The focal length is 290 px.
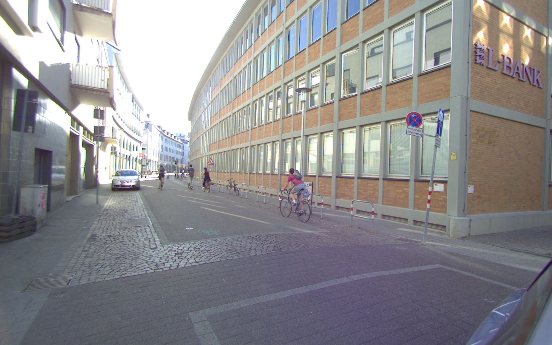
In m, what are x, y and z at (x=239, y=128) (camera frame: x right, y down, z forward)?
(-2.92, -3.42, 24.93)

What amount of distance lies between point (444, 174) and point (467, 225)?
4.89 feet

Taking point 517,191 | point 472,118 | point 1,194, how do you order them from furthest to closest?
point 517,191, point 472,118, point 1,194

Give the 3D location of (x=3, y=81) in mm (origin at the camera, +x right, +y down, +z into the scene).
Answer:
(-5650, -1768, 5986)

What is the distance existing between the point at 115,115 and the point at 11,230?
39.0 m

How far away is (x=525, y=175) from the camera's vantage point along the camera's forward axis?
957 cm

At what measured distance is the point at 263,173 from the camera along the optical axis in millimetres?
19126

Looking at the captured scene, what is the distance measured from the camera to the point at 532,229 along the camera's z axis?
29.0 ft

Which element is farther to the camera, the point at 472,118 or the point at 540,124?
the point at 540,124

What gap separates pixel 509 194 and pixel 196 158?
4318 cm

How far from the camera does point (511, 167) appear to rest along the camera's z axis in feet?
29.9

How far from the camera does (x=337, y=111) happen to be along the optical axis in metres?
12.3

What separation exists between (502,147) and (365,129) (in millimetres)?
4283

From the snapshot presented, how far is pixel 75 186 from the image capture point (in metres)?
14.3

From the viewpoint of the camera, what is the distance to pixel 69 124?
11801mm

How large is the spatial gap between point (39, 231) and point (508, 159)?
13170mm

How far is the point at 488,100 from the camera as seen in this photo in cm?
848

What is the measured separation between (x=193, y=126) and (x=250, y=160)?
3639 cm

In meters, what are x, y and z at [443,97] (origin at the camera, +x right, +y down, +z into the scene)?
(5.00, -2.03, 8.34)

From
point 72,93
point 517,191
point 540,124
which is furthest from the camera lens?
point 72,93

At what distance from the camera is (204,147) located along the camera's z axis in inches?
1579

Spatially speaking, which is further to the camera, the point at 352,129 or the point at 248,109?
the point at 248,109
